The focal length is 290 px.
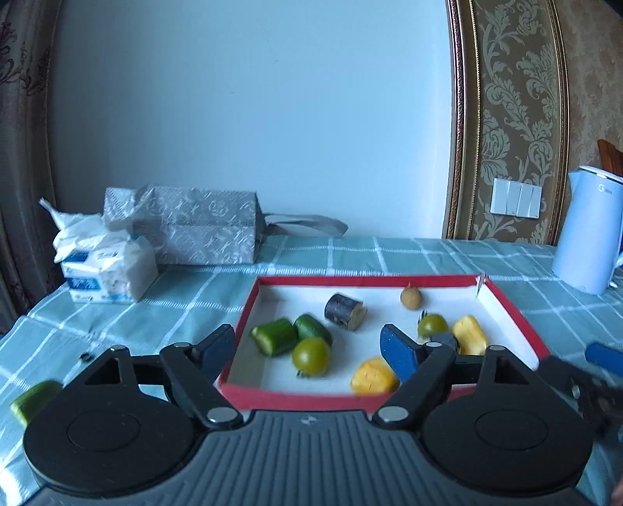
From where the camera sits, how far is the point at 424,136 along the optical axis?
65.0 cm

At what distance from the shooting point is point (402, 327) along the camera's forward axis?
0.322 metres

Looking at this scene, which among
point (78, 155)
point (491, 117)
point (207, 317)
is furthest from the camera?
point (78, 155)

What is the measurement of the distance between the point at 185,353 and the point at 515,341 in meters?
0.344

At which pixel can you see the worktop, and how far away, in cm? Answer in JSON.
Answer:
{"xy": [389, 253], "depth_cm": 52.3}

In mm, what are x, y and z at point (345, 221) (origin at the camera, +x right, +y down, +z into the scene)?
(97, -100, 753)

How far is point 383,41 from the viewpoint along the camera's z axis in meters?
0.556

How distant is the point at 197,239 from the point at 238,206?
8.8cm

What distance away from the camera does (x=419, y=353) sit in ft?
0.318

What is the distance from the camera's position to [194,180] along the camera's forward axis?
0.731 m

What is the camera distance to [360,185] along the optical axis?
714 mm

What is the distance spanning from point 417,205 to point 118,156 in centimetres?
87.6

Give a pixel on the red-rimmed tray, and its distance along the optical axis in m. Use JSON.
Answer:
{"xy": [249, 308], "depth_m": 0.323}

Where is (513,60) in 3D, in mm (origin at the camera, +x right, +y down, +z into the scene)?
(524, -509, 468)

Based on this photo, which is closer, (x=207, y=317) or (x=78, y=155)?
(x=207, y=317)

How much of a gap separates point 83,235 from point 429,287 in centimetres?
49.8

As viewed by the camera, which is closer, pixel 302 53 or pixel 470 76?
pixel 470 76

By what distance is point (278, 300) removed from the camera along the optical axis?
370 millimetres

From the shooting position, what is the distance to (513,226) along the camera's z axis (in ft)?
2.105
